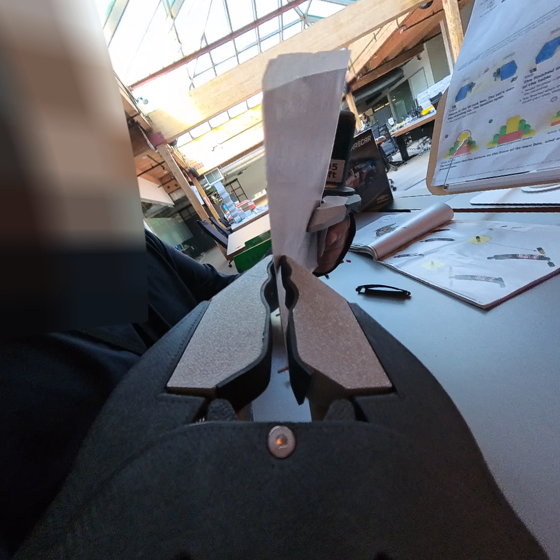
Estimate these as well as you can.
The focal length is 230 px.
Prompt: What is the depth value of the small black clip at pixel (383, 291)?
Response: 42.4 centimeters

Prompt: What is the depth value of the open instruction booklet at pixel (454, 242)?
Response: 44.2 centimeters

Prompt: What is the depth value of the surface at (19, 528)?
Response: 19.7 centimeters

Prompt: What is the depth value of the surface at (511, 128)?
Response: 40.9 centimeters

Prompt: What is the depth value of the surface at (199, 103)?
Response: 496.9 centimeters

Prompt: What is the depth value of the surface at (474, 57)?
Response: 46.4 centimeters

